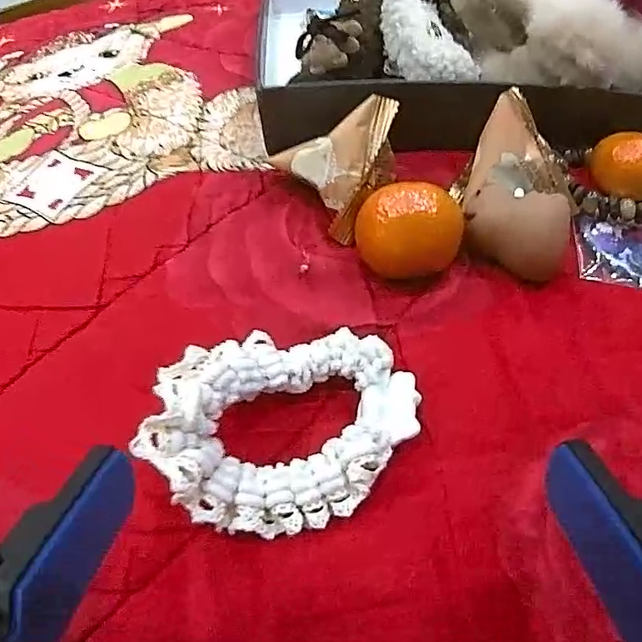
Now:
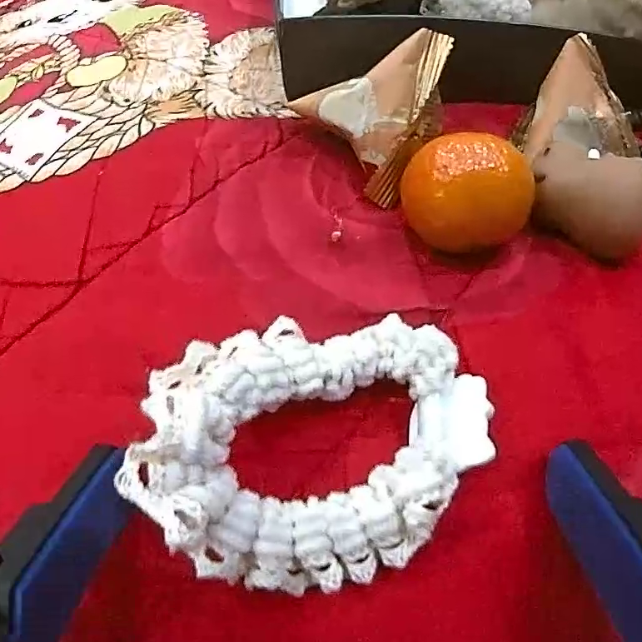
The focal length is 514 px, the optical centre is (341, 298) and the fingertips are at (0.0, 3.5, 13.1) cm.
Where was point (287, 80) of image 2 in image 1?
[267, 138]
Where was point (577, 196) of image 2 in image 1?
[502, 230]
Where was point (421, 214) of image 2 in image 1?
[369, 249]
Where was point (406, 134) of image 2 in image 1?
[360, 184]
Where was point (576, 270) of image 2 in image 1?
[505, 290]
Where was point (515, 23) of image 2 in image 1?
[458, 82]
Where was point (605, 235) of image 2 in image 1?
[527, 261]
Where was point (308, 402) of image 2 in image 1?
[278, 394]
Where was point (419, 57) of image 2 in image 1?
[370, 120]
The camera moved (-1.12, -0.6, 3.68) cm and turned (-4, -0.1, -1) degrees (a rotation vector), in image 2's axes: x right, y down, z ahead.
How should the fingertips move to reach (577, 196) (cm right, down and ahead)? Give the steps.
In image 1: (502, 230)
Lens distortion: too large to triangulate
Depth by eye ≈ 13.9 cm
Right of the camera ≈ 7.0 cm
Down from the camera ≈ -3.1 cm
Offset = (right, down, depth) - fingertips = (7.0, -3.1, 13.9) - (0.0, 3.5, 13.1) = (7.0, -6.6, 0.8) cm
Would closing now pinch that exact spot? no
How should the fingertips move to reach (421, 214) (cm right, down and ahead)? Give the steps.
In image 1: (369, 249)
Lens distortion: small
Without the rotation = (369, 249) rotated by (4, 0.1, 1) degrees = (371, 213)
Shift in x = 371 - 421 = -50 px
Pixels from centre = 371 - 341 = 30 px
Depth = (focal length × move right - pixels from centre × move ahead) / shift = (514 × (-1.12) - 30 × 3.68) / (-50) = (-575.68 - 110.4) / (-50) = -686.08 / (-50) = 13.7 cm
Right of the camera = (x - centre x) × depth / focal length = (421 - 341) × 13.7 / 514 = 2.1 cm
Down from the camera = (y - centre y) × depth / focal length = (214 - 298) × 13.7 / 514 = -2.2 cm
Offset = (right, down, depth) - fingertips = (2.1, -2.2, 13.7) - (0.0, 3.5, 13.1) = (2.1, -5.7, 0.6) cm
Would closing now pinch that exact spot? no
